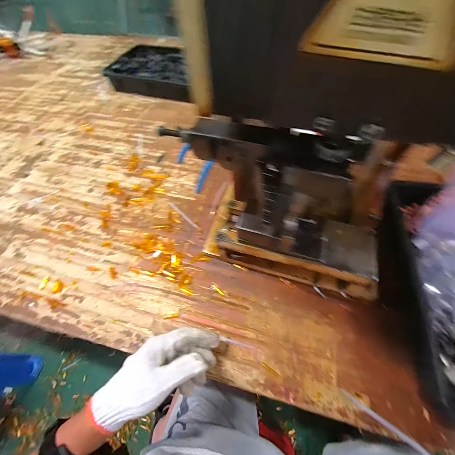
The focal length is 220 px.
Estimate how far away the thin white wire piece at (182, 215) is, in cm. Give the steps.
Opposite edges: (169, 202), (197, 228)
True span: about 8.7 cm
Span in pixels = sqrt((197 - 169)^2 + (228 - 202)^2) = 38 px
Distance from the camera = focal length * true span / span in pixels = 220 * 8.7 / 38 = 50.4 cm
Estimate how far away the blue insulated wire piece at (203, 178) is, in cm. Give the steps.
Opposite edges: (211, 160), (195, 192)
True span: about 6.2 cm
Span in pixels = sqrt((211 - 195)^2 + (192 - 160)^2) = 36 px
Distance from the camera = focal length * true span / span in pixels = 220 * 6.2 / 36 = 37.9 cm
